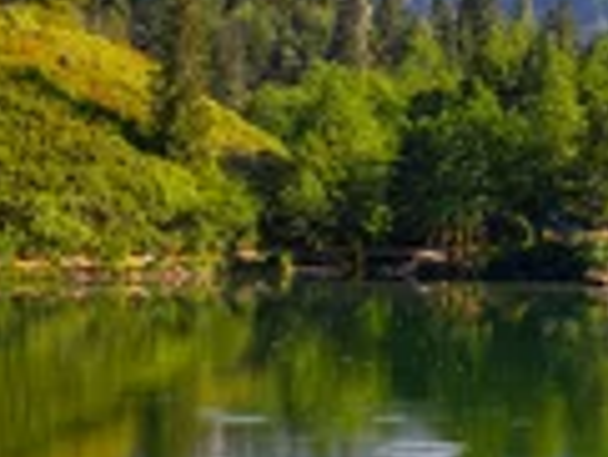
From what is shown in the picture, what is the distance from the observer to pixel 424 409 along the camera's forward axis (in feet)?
218

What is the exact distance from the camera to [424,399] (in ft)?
226

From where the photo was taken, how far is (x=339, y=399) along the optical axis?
6835cm

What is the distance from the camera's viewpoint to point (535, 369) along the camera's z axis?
253 ft

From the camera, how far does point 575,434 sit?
61.6 m

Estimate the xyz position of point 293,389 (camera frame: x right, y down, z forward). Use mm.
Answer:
(-273, 4259, 70192)

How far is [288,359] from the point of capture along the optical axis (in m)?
78.9

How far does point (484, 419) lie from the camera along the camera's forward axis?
6438cm

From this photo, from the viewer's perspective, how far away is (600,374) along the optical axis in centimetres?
7524

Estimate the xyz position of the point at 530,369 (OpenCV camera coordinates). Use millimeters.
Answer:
(6547, 4081, 77069)

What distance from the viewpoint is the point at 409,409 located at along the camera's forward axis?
2614 inches

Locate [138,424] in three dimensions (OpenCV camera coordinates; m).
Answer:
(-3.90, 4.61, 62.25)
